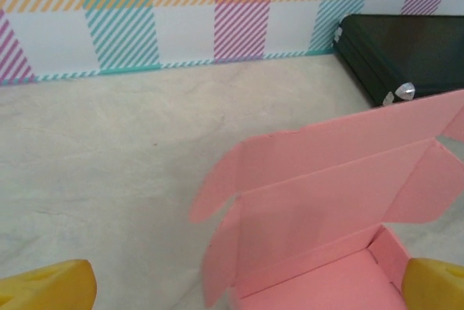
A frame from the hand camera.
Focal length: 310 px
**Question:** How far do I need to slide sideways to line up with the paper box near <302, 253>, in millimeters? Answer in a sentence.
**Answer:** The sideways correction needed to align the end effector with the paper box near <302, 253> is 45 mm right.

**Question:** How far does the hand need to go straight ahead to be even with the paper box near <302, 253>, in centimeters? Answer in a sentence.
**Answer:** Looking down the gripper's axis, the fingertips are behind the paper box near <302, 253> by 12.1 cm.

